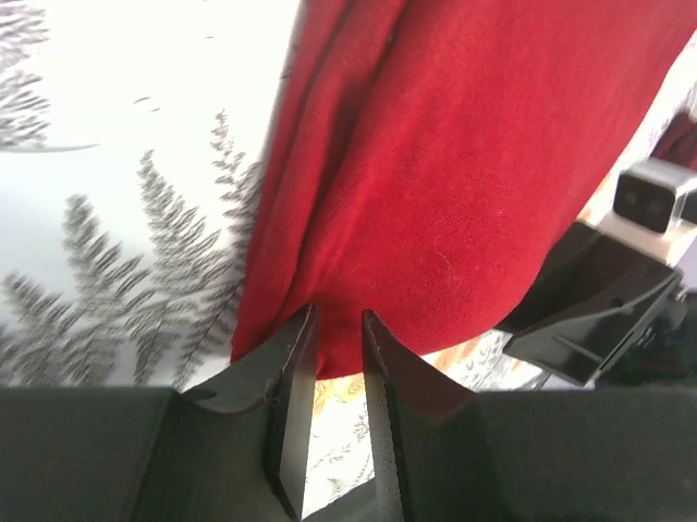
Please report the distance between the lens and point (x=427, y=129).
Depth: 139 mm.
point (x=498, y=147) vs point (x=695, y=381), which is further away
That's point (x=695, y=381).
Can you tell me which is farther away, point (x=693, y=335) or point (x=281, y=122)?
Probably point (x=693, y=335).
